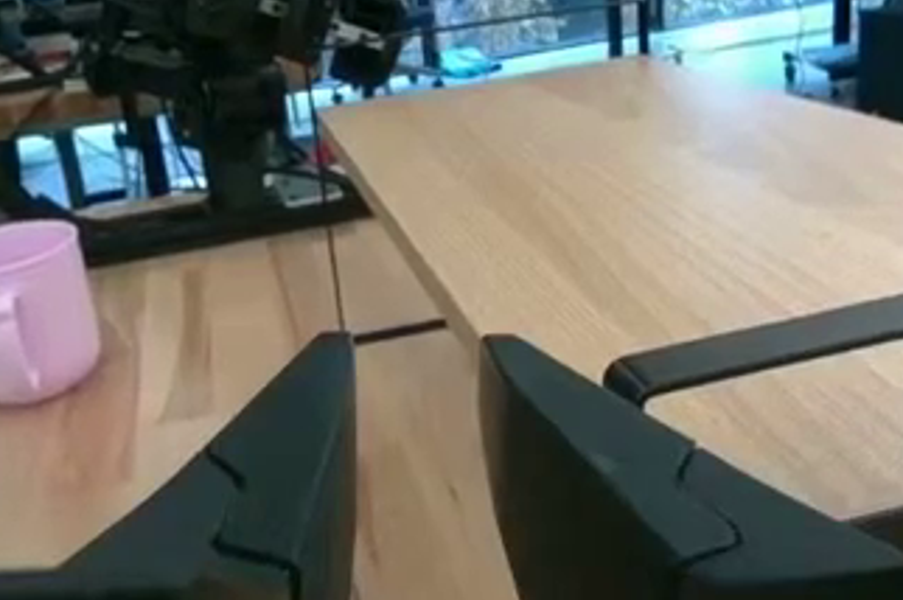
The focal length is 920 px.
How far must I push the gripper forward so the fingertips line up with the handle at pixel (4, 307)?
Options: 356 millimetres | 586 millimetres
356 millimetres
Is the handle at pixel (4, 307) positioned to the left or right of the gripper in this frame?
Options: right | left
left
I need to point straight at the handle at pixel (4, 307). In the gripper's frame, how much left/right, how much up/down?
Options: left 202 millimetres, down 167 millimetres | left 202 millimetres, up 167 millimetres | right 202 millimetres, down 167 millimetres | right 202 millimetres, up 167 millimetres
left 202 millimetres, down 167 millimetres
